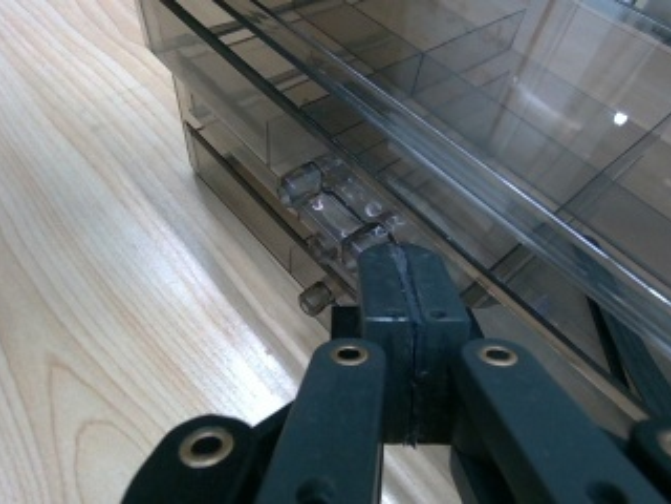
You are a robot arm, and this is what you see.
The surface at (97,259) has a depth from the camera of 0.204 metres.
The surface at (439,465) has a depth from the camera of 0.164 metres.
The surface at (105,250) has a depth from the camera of 0.206 metres.
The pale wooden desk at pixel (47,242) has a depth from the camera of 0.206 metres.
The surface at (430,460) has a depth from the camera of 0.165 metres.
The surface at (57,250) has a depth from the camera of 0.205 metres.
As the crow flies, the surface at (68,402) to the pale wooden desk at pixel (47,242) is 0.076 metres.
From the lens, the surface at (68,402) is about 0.168 metres away.
